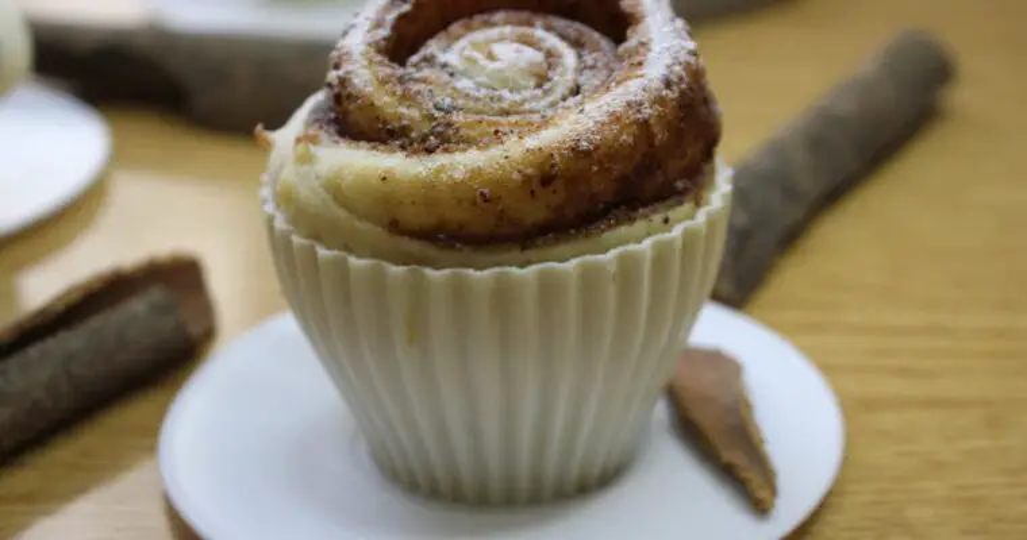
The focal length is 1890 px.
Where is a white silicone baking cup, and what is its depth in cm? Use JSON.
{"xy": [503, 357], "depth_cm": 26.6}
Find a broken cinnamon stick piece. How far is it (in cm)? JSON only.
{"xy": [827, 154], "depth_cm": 39.6}
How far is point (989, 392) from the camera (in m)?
0.315
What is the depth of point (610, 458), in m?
0.285
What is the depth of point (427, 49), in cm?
28.3
